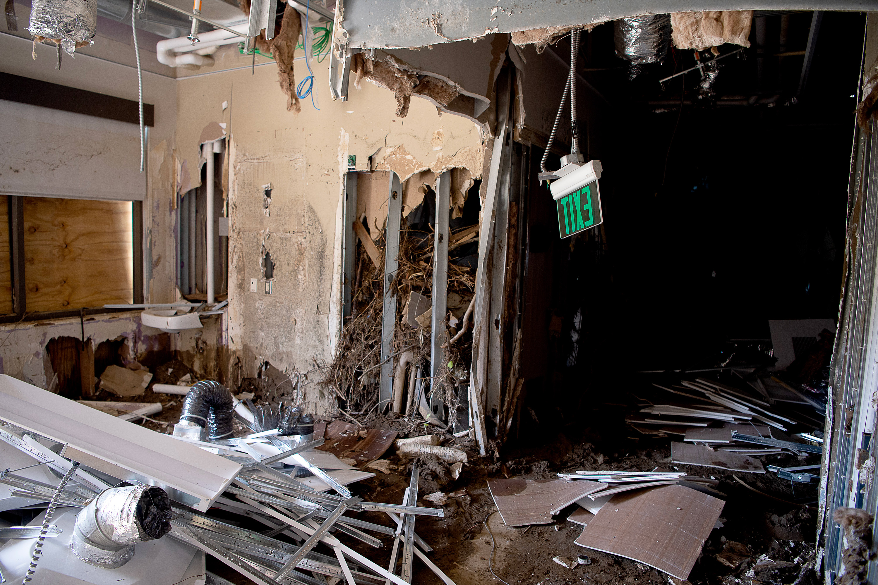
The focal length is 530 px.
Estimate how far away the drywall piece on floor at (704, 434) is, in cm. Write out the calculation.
Edges: (684, 435), (731, 435)
Real size ≈ 35.8 cm
Size in the image = 731 - 684 = 47 px
Distance = focal length * real size / size in the image = 530 * 35.8 / 47 = 403.7 cm
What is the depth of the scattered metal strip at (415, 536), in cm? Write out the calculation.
Edges: (393, 512), (426, 552)
Real size ≈ 26.9 cm
Size in the image = sqrt((426 - 393)^2 + (552 - 512)^2) = 52 px
Distance = focal length * real size / size in the image = 530 * 26.9 / 52 = 274.2 cm
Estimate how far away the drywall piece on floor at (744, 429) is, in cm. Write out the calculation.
Edges: (724, 427), (770, 430)
Real size ≈ 35.1 cm
Size in the image = sqrt((770 - 724)^2 + (430 - 427)^2) = 46 px
Distance = focal length * real size / size in the image = 530 * 35.1 / 46 = 404.4 cm
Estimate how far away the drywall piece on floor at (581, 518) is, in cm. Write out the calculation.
Edges: (567, 520), (594, 515)
Real size ≈ 15.9 cm
Size in the image = sqrt((594 - 567)^2 + (520 - 515)^2) = 27 px
Distance = focal length * real size / size in the image = 530 * 15.9 / 27 = 312.1 cm
